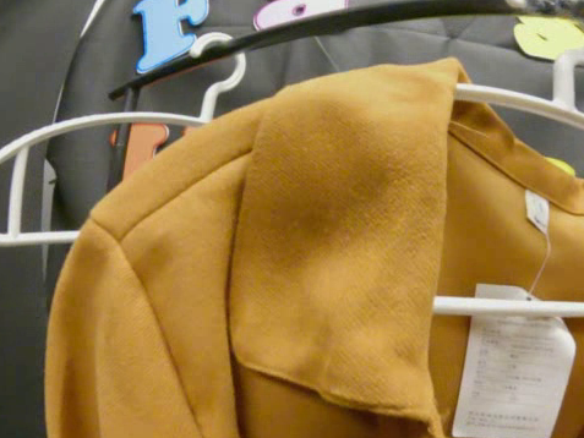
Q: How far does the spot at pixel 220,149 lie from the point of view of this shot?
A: 12 centimeters
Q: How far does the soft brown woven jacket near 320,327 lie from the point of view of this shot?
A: 10 centimeters
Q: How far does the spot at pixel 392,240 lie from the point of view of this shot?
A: 9 centimeters
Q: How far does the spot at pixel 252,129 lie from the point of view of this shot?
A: 12 centimeters
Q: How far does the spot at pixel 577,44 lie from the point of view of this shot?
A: 58 centimeters
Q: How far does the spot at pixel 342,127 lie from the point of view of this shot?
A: 10 centimeters
